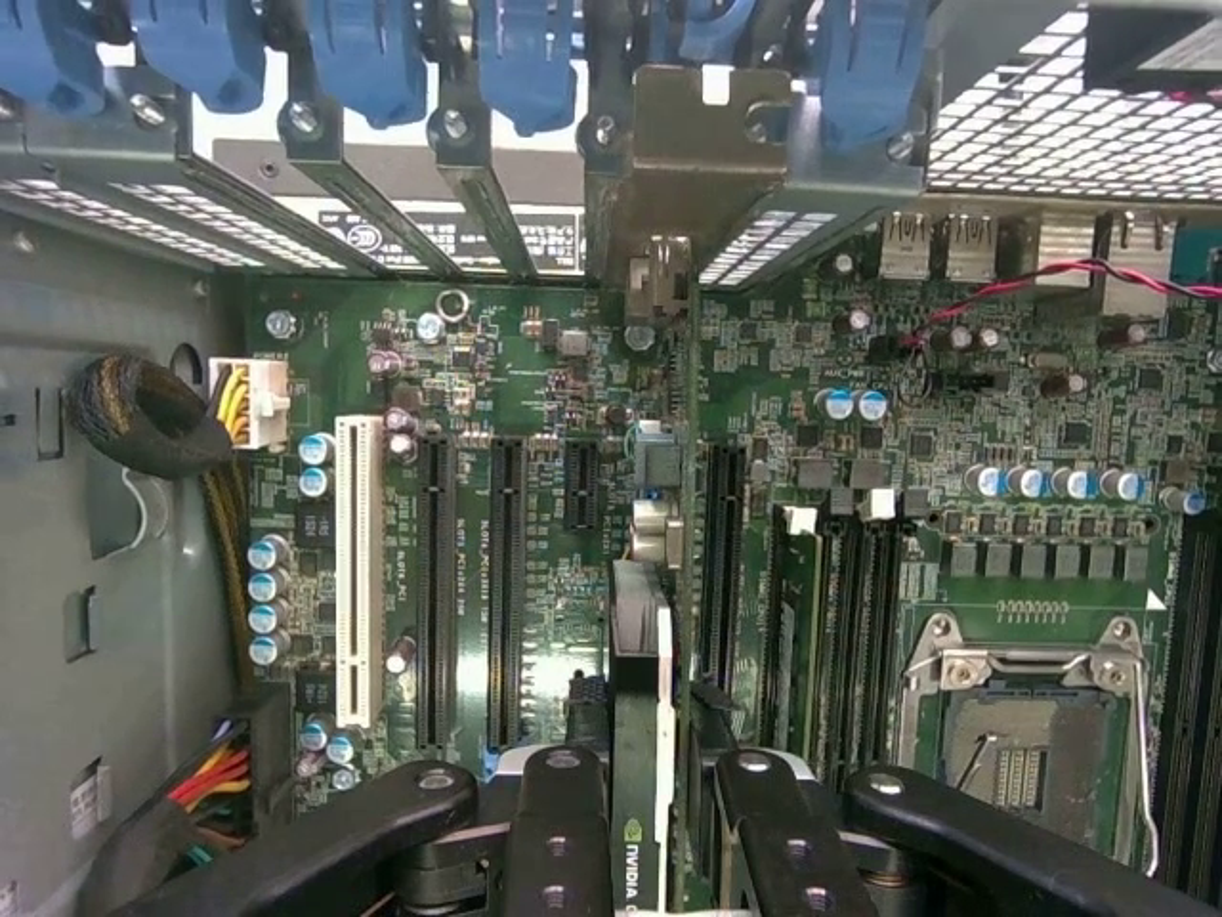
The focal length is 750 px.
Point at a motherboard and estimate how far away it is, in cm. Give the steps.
Position in the image: (923, 581)
Edges: (252, 501), (1178, 562)
Apparent span = sqrt((1178 - 252)**2 + (562 - 501)**2) = 928 px
True span ~ 27.2 cm
Distance = focal length * true span / apparent span = 750 * 27.2 / 928 = 22.0 cm
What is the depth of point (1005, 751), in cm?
22.5
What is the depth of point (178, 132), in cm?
10.1
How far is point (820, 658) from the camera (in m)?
0.22
